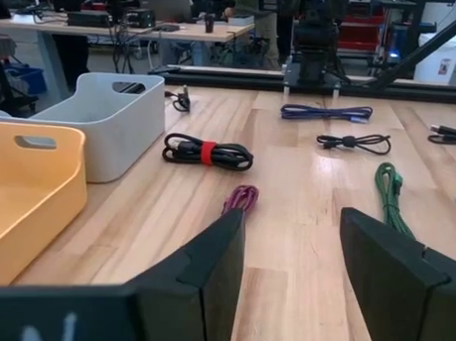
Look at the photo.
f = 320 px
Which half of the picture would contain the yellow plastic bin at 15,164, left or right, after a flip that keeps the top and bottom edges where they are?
right

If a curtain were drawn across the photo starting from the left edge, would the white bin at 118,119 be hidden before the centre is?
yes

